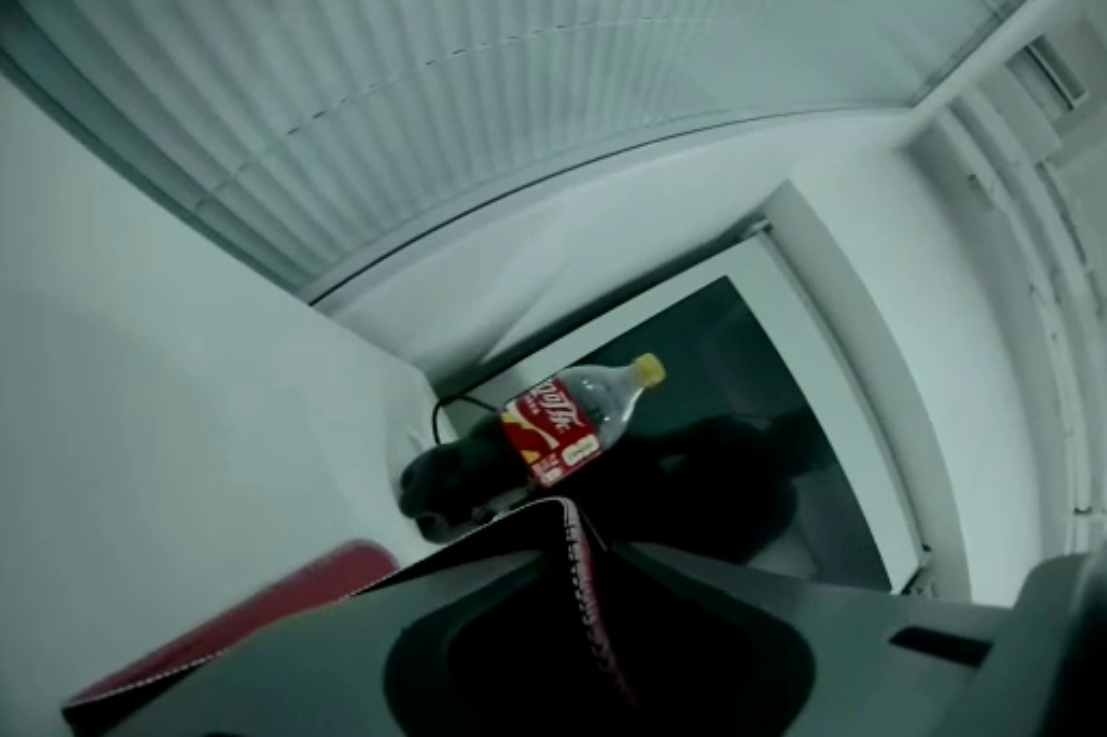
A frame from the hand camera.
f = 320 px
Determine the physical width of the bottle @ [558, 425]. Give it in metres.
0.073
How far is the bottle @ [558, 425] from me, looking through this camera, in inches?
9.5
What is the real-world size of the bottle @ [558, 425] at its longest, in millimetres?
241
